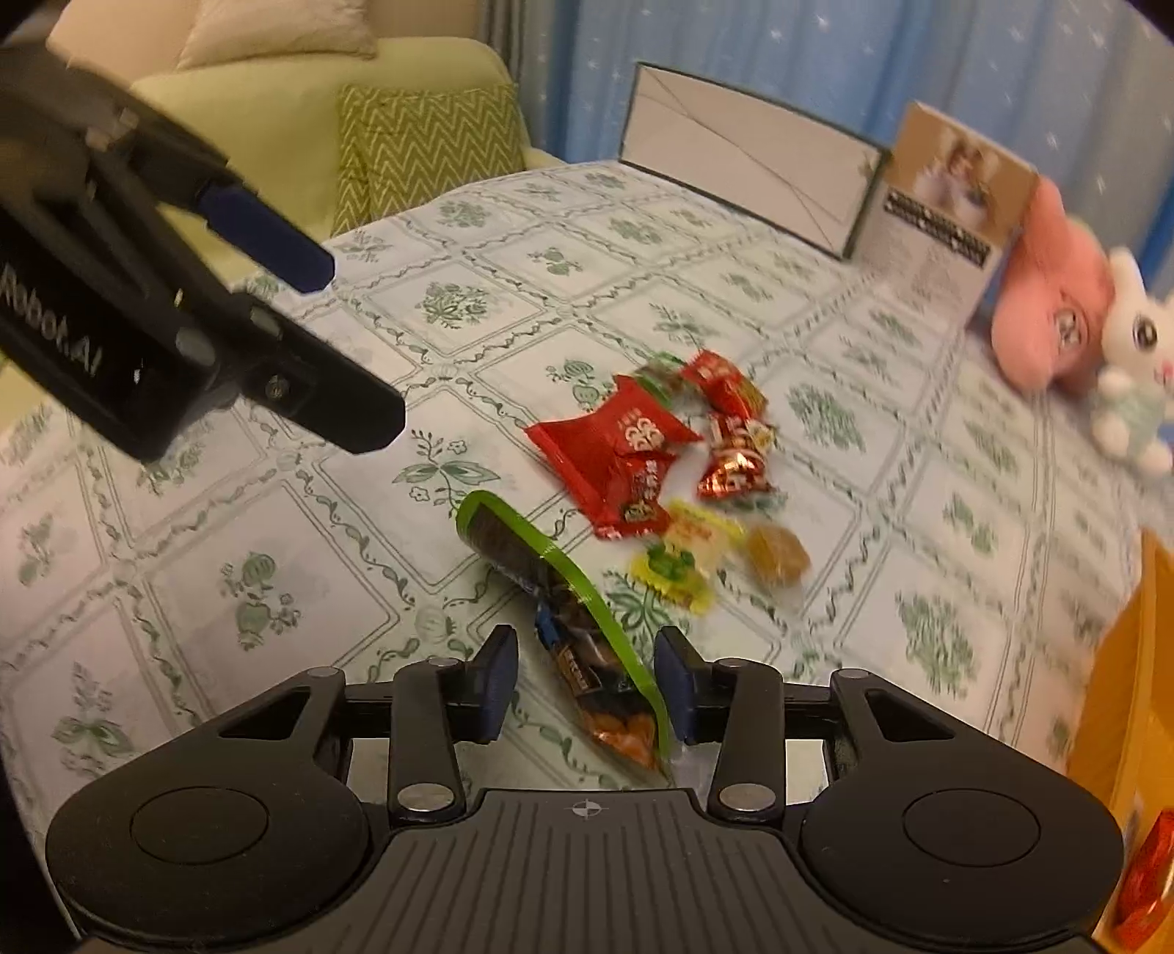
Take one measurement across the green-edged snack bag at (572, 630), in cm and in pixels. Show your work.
Actual size ≈ 8.5 cm
Edges: (480, 490), (659, 762)
Size in the image = √((659 − 480)² + (762 − 490)²) = 326 px
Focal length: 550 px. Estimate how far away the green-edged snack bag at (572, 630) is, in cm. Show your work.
Distance from the camera = focal length × actual size / size in the image = 550 × 8.5 / 326 = 14.3 cm
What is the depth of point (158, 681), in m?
0.141
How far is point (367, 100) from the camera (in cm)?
85.5
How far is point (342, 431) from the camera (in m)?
0.114
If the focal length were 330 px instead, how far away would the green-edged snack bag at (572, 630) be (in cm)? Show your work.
Distance from the camera = focal length × actual size / size in the image = 330 × 8.5 / 326 = 8.6 cm
